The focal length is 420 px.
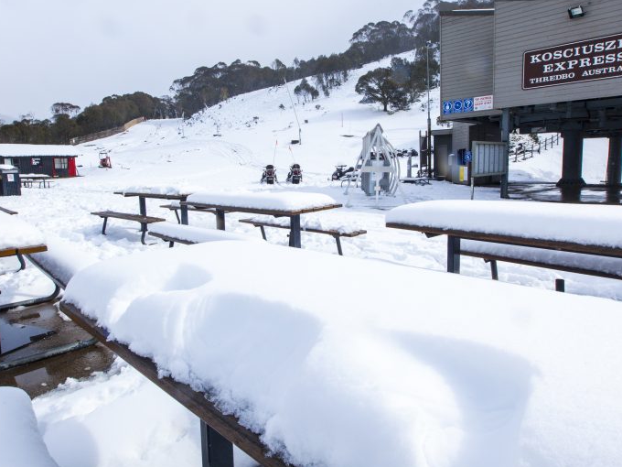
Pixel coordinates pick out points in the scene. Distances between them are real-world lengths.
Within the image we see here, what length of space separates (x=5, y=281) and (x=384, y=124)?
1844 inches

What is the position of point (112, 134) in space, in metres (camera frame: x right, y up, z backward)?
(-32.55, 16.35, -68.19)

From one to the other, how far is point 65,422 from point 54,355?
4.06 ft

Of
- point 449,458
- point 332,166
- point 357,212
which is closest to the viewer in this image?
point 449,458

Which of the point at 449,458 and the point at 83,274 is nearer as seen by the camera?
the point at 449,458

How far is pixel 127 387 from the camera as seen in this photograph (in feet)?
9.32

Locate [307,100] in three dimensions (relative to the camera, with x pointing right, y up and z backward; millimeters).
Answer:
(-591, 23318, -72515)

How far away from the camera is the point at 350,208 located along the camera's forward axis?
11.4 metres

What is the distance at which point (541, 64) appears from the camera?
11.7 meters

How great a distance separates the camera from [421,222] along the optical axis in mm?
3512

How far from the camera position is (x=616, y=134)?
1965cm

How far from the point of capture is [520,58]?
39.3 ft

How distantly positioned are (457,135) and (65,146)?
3248cm

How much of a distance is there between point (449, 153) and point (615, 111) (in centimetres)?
700

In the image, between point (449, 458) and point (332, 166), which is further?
point (332, 166)

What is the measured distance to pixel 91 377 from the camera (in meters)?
3.07

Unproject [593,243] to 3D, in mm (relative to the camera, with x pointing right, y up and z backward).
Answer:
(1720, -52, -2611)

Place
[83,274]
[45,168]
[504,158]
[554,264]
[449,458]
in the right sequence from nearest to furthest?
1. [449,458]
2. [83,274]
3. [554,264]
4. [504,158]
5. [45,168]

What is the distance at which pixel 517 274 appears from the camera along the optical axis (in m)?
5.12

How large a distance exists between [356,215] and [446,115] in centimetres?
678

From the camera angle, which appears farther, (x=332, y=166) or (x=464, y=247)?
(x=332, y=166)

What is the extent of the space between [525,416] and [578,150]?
20388mm

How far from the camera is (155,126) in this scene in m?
74.9
